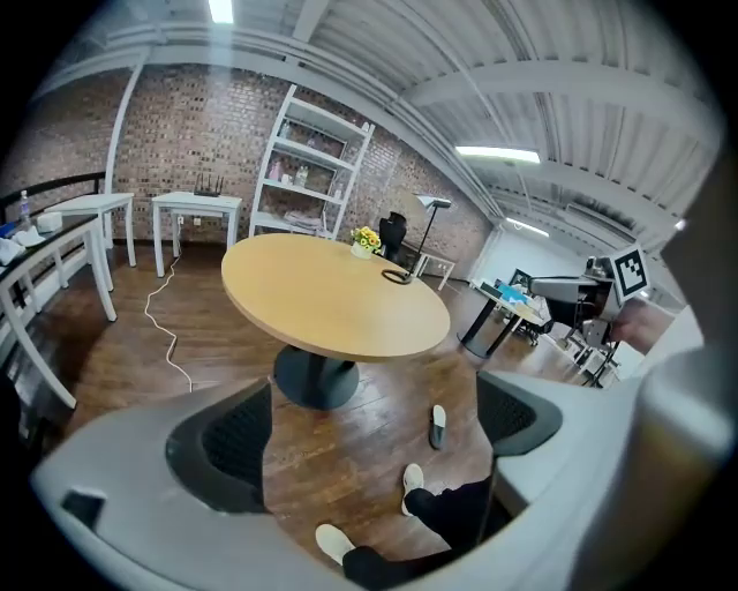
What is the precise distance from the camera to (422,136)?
7.762 ft

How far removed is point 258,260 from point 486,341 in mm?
3221

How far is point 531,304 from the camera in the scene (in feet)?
6.029

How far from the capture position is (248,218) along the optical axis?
2074 millimetres

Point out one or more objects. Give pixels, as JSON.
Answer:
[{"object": "table pedestal", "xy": [315, 379]}]

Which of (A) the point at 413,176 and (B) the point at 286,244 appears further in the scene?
(A) the point at 413,176

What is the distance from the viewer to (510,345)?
281.6 cm

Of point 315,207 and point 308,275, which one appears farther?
point 315,207

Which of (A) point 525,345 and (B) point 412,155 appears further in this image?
(A) point 525,345

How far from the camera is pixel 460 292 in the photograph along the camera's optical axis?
4.665 metres

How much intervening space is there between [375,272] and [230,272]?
67.3 cm

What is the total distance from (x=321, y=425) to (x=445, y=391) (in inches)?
44.42

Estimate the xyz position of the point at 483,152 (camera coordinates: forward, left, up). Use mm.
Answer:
(1727, -1505, 1907)

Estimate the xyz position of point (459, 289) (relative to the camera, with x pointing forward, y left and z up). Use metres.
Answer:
(4.960, -2.645, 0.136)

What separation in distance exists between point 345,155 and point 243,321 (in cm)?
262.6

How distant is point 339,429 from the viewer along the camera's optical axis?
0.901m

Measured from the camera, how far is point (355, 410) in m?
1.052

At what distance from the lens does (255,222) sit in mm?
1637
